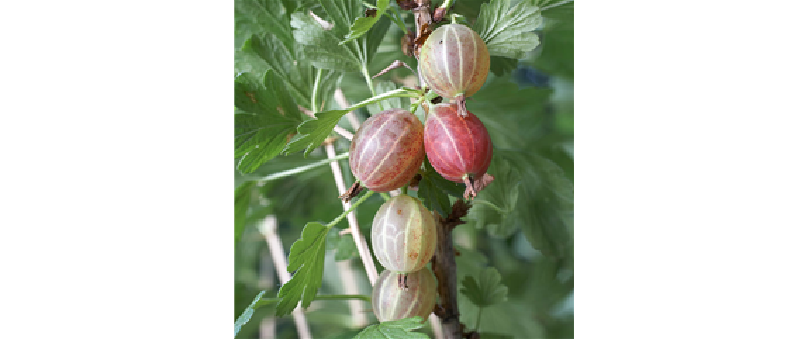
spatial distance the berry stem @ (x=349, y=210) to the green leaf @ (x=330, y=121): 0.026 m
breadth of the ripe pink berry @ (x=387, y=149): 0.018 m
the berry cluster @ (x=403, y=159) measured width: 0.035 m
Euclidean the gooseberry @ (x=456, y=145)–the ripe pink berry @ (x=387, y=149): 0.019 m
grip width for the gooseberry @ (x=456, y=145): 0.015 m
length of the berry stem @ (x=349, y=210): 0.017 m
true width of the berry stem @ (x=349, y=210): 0.001 m
